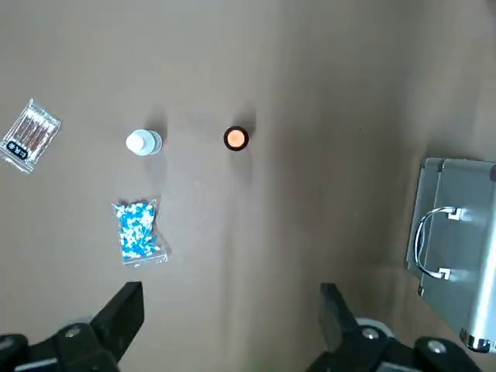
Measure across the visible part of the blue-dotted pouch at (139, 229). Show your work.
Real size ≈ 12.8 cm
Opposite edges: (135, 202), (145, 261)
Size in the image = √((145 − 135)² + (261 − 202)²) = 60 px
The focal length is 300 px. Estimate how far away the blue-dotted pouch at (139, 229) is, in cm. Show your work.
Distance = focal length × real size / size in the image = 300 × 12.8 / 60 = 64.0 cm
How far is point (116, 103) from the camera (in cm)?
58.0
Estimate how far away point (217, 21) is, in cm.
56.4
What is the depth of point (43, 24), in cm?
55.1
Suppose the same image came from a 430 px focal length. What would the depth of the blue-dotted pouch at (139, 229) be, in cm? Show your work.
Distance = focal length × real size / size in the image = 430 × 12.8 / 60 = 91.7 cm
